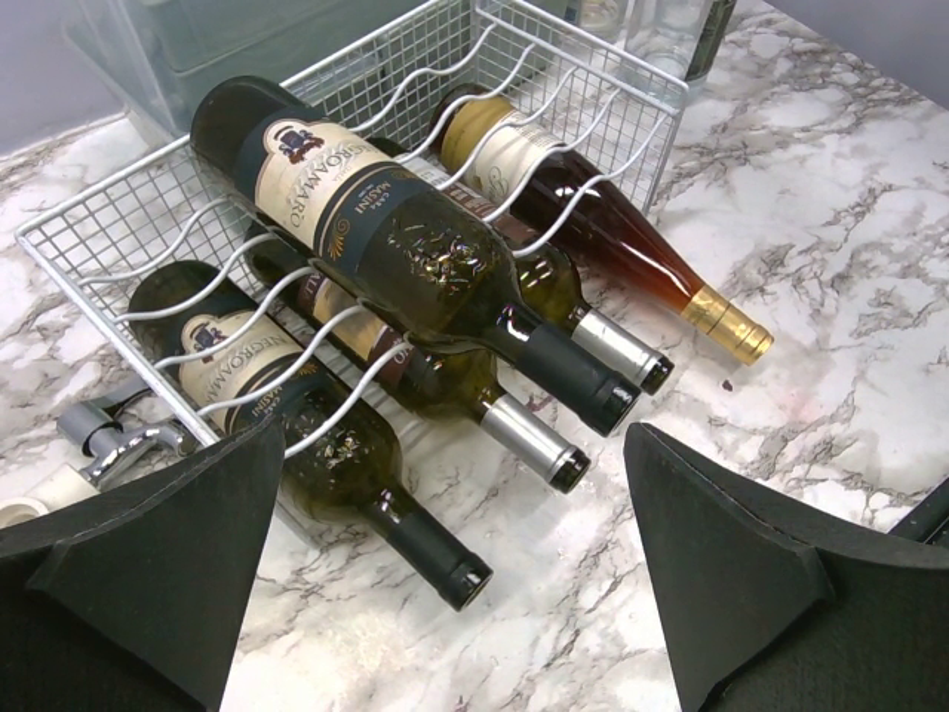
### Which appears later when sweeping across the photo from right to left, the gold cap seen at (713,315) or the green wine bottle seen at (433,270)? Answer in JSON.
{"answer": "the green wine bottle"}

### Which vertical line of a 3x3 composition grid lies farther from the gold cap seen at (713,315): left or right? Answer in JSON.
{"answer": "left"}

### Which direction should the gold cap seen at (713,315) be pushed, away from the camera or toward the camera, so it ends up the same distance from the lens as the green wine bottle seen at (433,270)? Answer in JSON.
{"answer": "toward the camera"}

